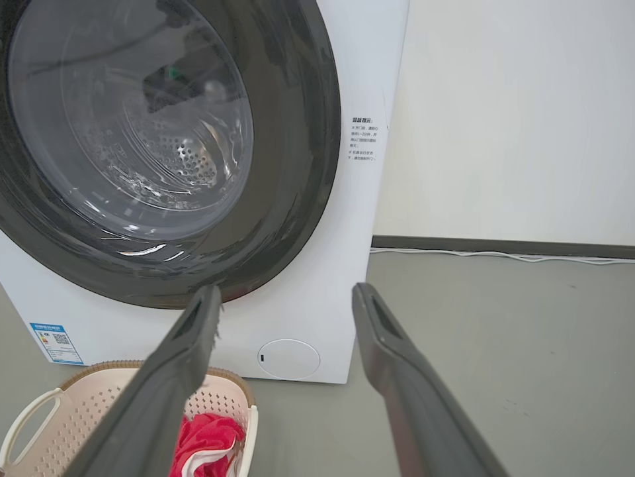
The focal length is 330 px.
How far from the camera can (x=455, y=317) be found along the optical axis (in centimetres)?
82.3

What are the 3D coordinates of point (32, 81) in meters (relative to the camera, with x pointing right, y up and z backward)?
(-0.365, 0.204, -0.386)

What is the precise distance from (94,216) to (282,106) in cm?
32.5

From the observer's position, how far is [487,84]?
2.747 ft

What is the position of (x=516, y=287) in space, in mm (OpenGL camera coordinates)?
(545, -138, -942)

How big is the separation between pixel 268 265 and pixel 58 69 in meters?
0.37

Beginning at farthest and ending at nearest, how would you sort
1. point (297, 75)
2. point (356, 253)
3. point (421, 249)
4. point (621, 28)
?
point (421, 249) > point (621, 28) > point (356, 253) > point (297, 75)

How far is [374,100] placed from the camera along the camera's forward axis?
1.268 ft

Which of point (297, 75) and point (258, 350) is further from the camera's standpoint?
point (258, 350)

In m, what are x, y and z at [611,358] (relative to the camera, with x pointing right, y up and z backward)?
(0.618, -0.253, -0.710)

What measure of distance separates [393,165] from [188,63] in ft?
2.11

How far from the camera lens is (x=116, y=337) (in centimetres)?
55.5

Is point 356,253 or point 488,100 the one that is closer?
point 356,253

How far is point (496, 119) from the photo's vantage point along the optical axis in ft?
2.88

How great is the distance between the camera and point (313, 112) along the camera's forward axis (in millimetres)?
369

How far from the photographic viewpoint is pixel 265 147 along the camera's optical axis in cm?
38.3

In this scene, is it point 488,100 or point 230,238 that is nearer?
point 230,238

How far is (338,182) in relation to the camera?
42.8 cm

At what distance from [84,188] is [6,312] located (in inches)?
27.08

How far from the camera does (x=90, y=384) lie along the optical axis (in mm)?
456

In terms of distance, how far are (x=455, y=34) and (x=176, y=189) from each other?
712mm

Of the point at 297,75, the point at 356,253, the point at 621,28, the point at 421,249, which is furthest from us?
the point at 421,249

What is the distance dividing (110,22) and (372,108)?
319mm
